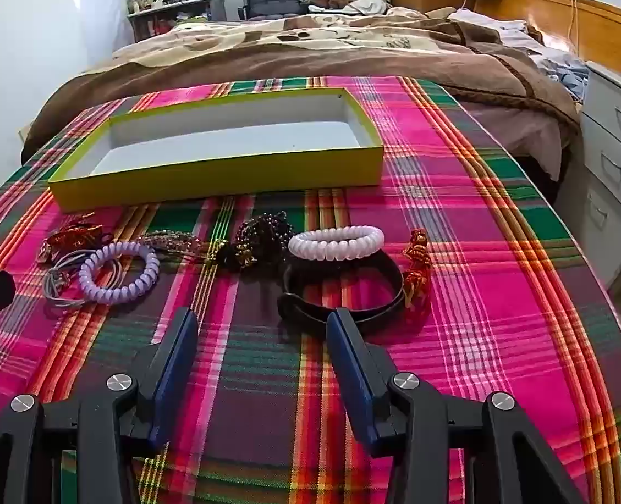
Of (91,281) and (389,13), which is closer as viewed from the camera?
(91,281)

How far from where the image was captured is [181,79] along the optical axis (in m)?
0.75

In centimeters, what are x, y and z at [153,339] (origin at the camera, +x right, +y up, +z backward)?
(-8.0, -4.7, -15.8)

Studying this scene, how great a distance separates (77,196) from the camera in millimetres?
232

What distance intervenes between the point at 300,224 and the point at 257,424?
13.4 centimetres

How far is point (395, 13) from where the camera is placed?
1.40 metres

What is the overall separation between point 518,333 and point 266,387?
137mm

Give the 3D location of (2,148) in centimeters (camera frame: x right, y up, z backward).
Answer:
(-143.9, 48.2, -104.5)

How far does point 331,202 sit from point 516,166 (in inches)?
7.87

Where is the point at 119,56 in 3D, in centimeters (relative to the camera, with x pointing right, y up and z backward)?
(-64.5, 68.4, -89.7)

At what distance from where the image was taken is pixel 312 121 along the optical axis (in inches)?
13.73

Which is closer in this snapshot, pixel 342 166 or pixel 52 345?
pixel 52 345

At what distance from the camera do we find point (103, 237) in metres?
0.22

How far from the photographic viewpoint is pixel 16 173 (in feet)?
1.01

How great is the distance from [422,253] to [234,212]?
0.433 feet

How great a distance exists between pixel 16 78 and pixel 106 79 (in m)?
1.00

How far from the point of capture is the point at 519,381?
0.14 metres

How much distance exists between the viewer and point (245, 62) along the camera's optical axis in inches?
31.55

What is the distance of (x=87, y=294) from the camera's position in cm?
16.8

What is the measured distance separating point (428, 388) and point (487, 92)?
89.7cm

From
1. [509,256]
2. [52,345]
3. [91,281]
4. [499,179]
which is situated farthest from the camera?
[499,179]

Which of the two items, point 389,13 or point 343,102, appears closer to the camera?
point 343,102

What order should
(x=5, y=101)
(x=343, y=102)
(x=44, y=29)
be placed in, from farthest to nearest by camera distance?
(x=44, y=29) > (x=5, y=101) > (x=343, y=102)
